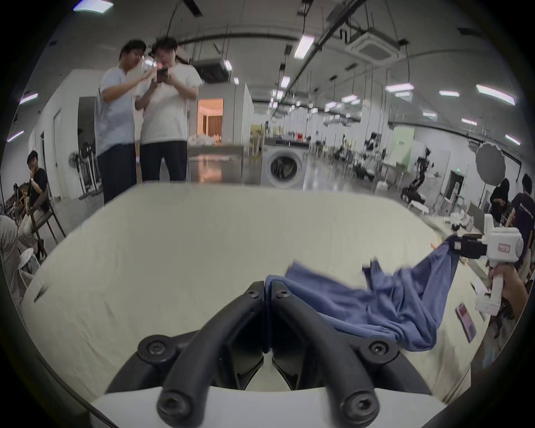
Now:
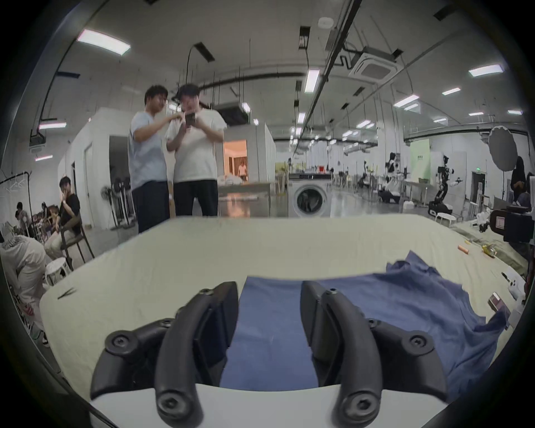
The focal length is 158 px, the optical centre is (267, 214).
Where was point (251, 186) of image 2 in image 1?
[224, 148]
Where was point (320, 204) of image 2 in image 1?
[294, 172]
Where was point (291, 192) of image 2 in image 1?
[265, 156]
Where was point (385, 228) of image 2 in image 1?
[361, 210]
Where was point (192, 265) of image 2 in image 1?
[157, 244]
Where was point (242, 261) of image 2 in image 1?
[210, 239]
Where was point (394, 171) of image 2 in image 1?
[373, 150]
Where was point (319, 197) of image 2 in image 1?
[294, 164]
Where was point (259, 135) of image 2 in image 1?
[238, 95]
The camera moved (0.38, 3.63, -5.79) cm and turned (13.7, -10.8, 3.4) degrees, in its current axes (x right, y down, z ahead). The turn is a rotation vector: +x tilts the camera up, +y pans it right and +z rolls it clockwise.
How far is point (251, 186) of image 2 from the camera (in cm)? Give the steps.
In image 1: (224, 148)
Lens distortion: too large to triangulate
Depth by eye ≈ 200.9 cm
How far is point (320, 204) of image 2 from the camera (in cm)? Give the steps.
In image 1: (294, 172)
Lens distortion: small
With the camera's turn undone = (294, 172) rotated by (-13.7, 10.8, -3.4) degrees = (323, 207)
Disparity in x = 323 − 320 = 3 px, too small to triangulate
Depth by eye ≈ 205.0 cm
